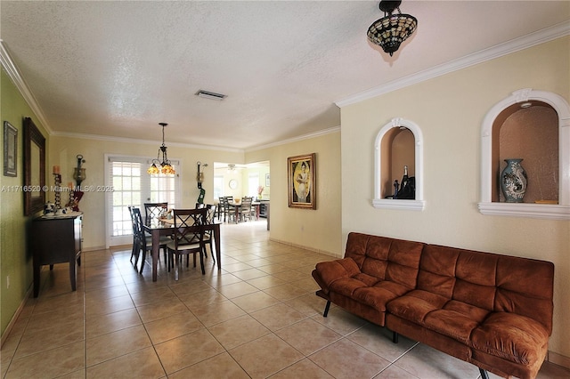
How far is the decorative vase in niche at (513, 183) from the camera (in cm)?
233.0
